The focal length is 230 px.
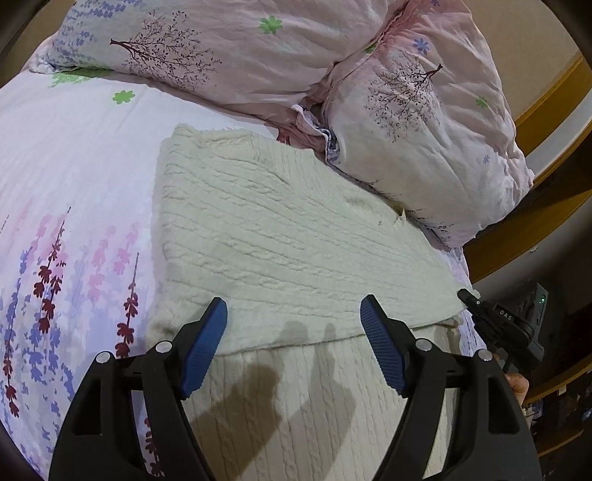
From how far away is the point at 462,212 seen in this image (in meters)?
0.359

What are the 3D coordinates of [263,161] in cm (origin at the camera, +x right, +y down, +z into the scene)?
(-3.2, -7.8, 21.6)

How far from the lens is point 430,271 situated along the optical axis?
331mm

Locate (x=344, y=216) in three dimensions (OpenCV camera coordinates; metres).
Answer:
(0.055, -0.027, 0.255)

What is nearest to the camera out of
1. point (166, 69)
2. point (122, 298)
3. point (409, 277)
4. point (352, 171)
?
point (122, 298)

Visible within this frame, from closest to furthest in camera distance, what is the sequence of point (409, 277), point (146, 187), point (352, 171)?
1. point (146, 187)
2. point (409, 277)
3. point (352, 171)

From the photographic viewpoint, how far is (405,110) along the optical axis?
0.241 metres

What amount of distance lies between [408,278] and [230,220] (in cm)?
23.1

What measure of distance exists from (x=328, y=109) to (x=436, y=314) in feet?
1.049

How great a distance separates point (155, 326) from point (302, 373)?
9.2 centimetres

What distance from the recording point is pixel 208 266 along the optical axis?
0.124 meters

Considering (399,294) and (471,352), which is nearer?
(399,294)

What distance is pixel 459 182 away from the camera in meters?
0.307

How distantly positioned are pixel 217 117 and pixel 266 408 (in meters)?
0.267

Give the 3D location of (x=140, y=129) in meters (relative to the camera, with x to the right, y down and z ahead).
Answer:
(-0.137, -0.098, 0.151)

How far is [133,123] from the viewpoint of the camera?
148mm

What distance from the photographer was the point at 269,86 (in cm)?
21.8

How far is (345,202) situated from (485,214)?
35.9cm

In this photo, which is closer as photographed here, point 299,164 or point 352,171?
point 299,164

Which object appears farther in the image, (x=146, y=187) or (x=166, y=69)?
(x=166, y=69)

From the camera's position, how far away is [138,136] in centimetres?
14.7

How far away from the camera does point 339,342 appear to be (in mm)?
158

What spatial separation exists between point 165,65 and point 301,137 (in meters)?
0.202
